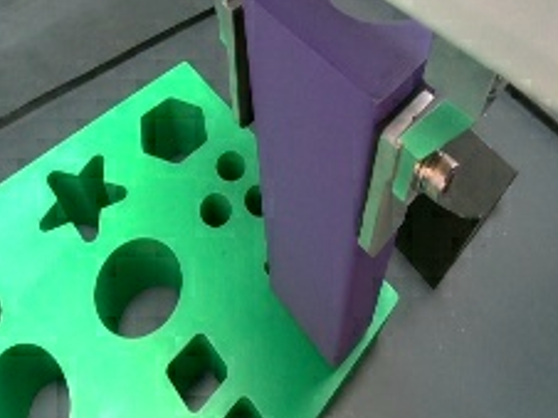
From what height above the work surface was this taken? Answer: Approx. 269 millimeters
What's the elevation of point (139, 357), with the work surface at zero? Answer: Approx. 49 millimeters
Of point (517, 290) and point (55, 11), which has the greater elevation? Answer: Point (55, 11)
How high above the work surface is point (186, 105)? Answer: Approx. 47 millimeters
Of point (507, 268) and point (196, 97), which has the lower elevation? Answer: Point (507, 268)
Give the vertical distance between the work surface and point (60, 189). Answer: Approx. 35 millimeters
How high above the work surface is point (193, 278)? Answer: Approx. 49 millimeters
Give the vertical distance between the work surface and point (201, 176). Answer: Approx. 49 millimeters
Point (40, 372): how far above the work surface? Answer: Approx. 16 millimeters
